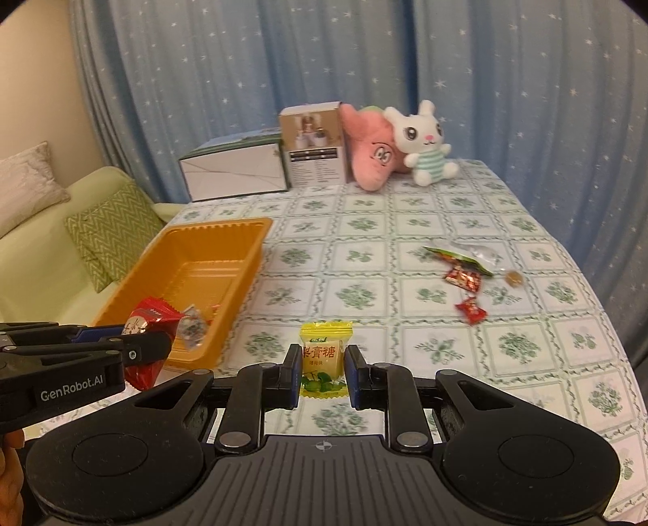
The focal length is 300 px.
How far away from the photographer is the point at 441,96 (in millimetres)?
654

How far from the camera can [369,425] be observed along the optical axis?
0.263 metres

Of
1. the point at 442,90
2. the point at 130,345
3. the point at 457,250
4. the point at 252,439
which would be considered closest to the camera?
the point at 252,439

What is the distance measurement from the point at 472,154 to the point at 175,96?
45.34 inches

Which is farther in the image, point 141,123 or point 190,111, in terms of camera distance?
point 141,123

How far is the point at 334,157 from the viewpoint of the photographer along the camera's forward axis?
0.643 metres

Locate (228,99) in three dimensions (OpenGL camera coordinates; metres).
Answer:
(-0.340, 0.647, -0.909)

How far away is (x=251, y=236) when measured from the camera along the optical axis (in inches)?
18.76

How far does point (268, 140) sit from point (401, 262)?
16.77 inches

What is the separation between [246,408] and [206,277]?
444mm

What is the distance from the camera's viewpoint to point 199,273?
0.488m

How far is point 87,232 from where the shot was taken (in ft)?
3.232

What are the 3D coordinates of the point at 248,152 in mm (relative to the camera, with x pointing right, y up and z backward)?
(-170, 294, -639)

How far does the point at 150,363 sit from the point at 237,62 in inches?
40.40

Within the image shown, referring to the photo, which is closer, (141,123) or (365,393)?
(365,393)

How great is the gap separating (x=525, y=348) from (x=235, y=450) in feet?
1.138

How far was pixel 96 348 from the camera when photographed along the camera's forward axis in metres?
0.114

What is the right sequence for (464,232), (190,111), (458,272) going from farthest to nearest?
(190,111) > (464,232) > (458,272)

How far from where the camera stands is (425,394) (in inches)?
3.36

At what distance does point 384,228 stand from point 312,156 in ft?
0.888

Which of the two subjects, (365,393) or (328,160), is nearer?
(365,393)

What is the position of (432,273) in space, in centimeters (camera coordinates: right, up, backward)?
(15.5, 1.0, -41.0)

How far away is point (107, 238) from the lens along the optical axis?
41.12 inches
